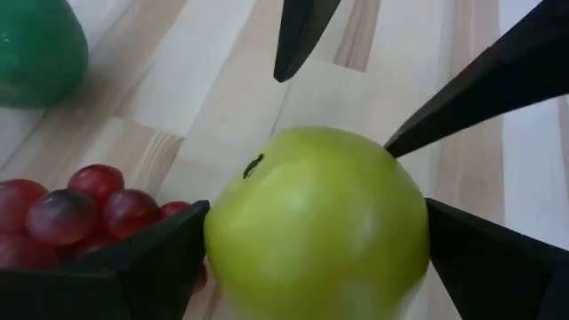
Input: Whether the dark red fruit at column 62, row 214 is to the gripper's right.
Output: no
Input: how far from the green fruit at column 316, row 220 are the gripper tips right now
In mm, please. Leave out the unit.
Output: 35
